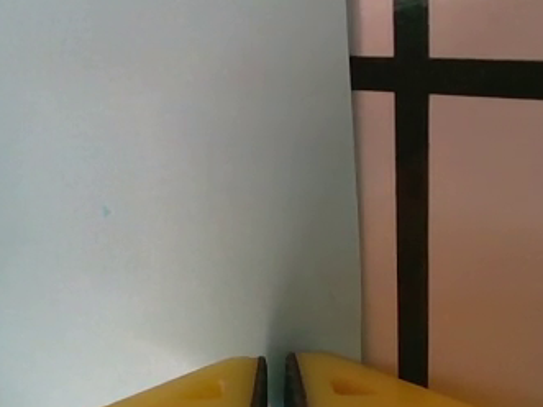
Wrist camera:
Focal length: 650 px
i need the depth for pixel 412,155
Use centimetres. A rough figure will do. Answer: Relative to the camera, pixel 412,155 sits at a depth of 7 cm.
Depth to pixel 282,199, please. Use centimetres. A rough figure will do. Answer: The distance between the lens and pixel 282,199 is 9 cm.
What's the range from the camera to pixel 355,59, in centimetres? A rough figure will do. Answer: From where the picture was taken, pixel 355,59 is about 7 cm away.
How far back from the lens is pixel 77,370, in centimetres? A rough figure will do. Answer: From the lens, pixel 77,370 is about 12 cm away.
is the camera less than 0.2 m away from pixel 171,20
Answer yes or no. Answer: yes
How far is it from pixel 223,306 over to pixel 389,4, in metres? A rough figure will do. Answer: The segment joining pixel 223,306 and pixel 389,4 has a length of 0.05 m.
